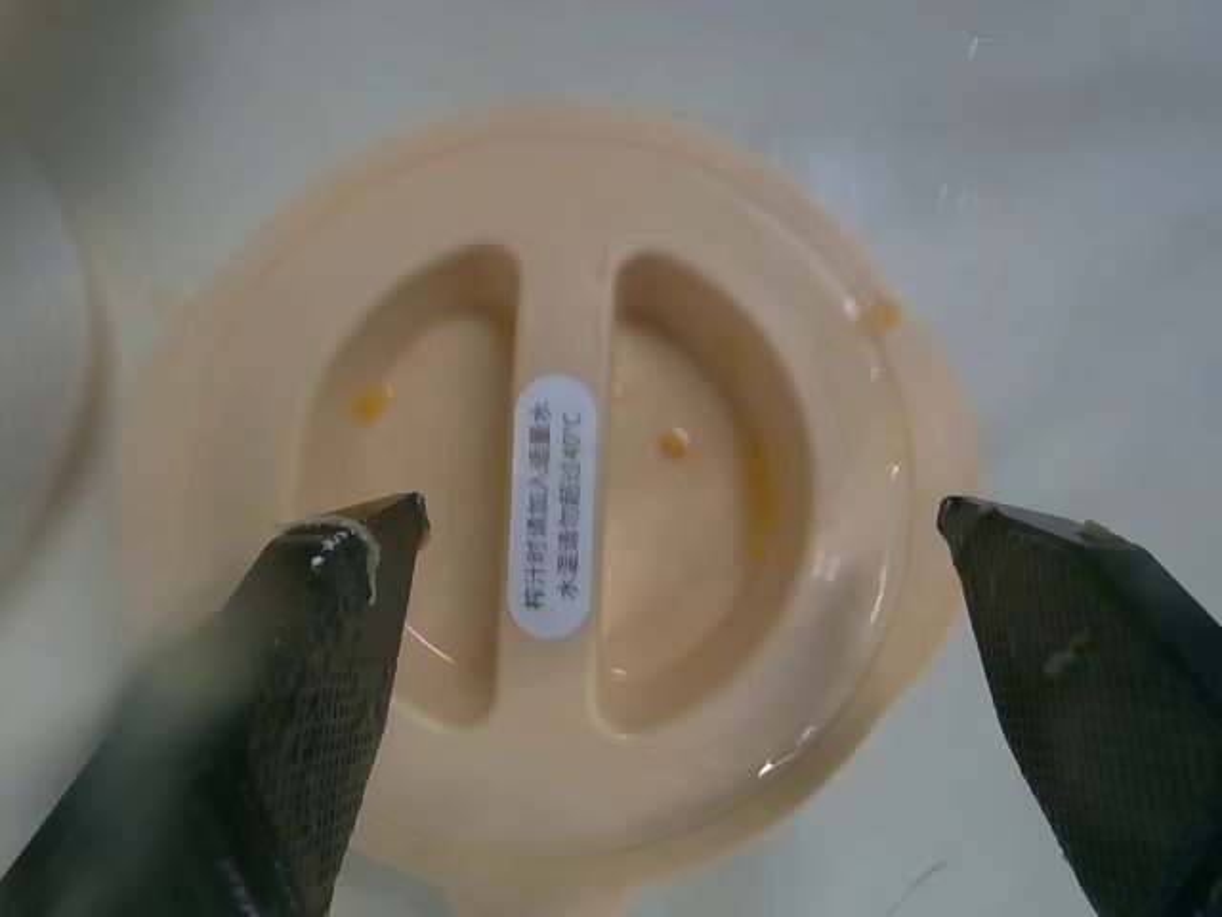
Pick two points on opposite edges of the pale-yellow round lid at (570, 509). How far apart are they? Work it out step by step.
True size ≈ 12.0 cm
Edges: (290, 210), (818, 773)
Size in pixels = sqrt((818 - 290)^2 + (773 - 210)^2) = 772 px
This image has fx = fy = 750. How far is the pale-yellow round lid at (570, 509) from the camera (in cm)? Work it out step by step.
Depth = focal length * true size / size in pixels = 750 * 12.0 / 772 = 11.7 cm
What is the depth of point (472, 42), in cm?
14.5
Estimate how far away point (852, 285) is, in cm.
12.5
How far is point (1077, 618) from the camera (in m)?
0.072
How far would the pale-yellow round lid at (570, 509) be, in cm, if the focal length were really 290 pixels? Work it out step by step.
Depth = focal length * true size / size in pixels = 290 * 12.0 / 772 = 4.5 cm
